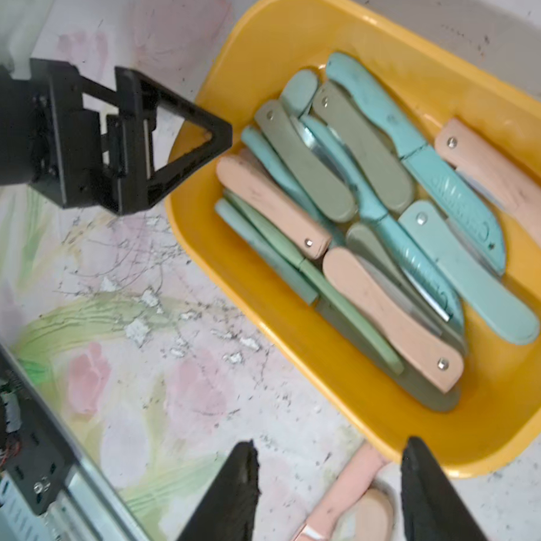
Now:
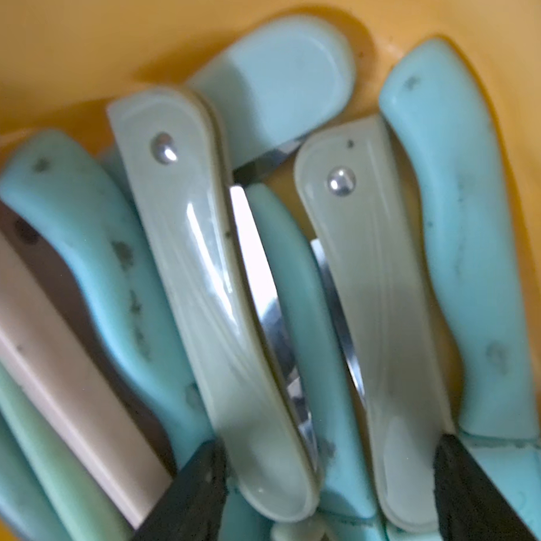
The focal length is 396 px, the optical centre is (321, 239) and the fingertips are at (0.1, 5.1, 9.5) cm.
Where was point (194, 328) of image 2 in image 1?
[294, 163]
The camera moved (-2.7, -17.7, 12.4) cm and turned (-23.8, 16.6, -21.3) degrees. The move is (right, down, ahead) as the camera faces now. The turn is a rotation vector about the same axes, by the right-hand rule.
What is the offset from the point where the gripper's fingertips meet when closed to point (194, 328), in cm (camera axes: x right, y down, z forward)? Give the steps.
In image 1: (294, 163)
Lens distortion: small
Without the rotation = (294, 163) rotated by (23.8, -16.6, 21.3) degrees = (231, -74)
Shift in y = -74 − 328 = -402 px
Pixels from centre = -74 − 239 = -313 px
Depth = (focal length × move down − pixels from centre × move ahead) ÷ shift = (396 × (-17.7) − (-313) × 12.4) ÷ (-402) = (-7009.2 − (-3881.2)) ÷ (-402) = -3128 ÷ (-402) = 7.8 cm
Right of the camera ≈ -2.5 cm
Down from the camera ≈ 1.6 cm
Offset = (right, down, depth) − fingertips = (-2.5, 1.6, 7.8) − (0.1, 5.1, 9.5) = (-2.6, -3.5, -1.7) cm
Would the fingertips close on that exact spot? no
